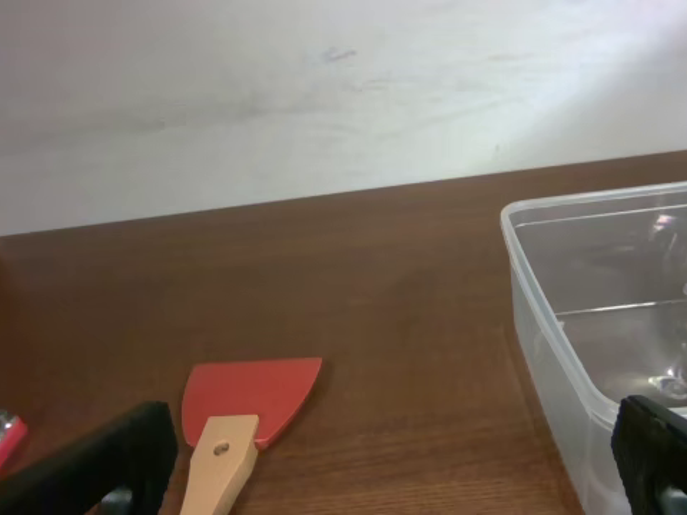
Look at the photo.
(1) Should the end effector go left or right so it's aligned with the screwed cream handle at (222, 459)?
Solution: Going by the photo, left.
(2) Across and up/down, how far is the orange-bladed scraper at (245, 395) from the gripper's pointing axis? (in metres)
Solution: You'd move 0.103 metres left and 0.150 metres down.
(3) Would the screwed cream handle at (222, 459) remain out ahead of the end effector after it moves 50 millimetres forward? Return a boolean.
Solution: True
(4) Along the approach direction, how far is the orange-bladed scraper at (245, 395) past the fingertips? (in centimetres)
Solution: Approx. 17.1 centimetres.
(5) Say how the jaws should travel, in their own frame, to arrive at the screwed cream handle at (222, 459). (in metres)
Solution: Move the gripper 0.101 metres left, 0.150 metres down and 0.118 metres forward.
